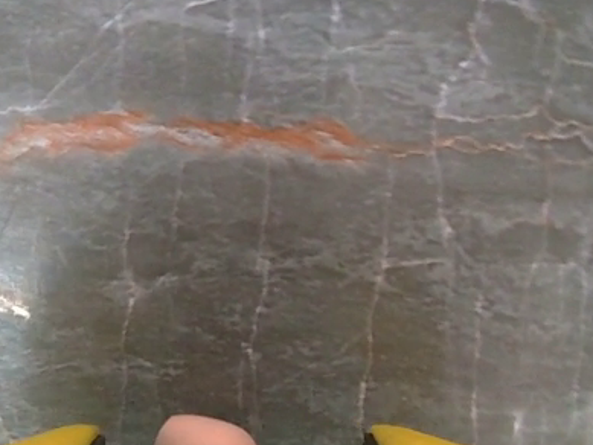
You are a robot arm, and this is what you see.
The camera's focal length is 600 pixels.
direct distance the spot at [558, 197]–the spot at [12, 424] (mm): 95
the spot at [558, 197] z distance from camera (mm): 95
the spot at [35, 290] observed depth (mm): 90
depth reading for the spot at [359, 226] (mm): 93
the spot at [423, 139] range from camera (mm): 92
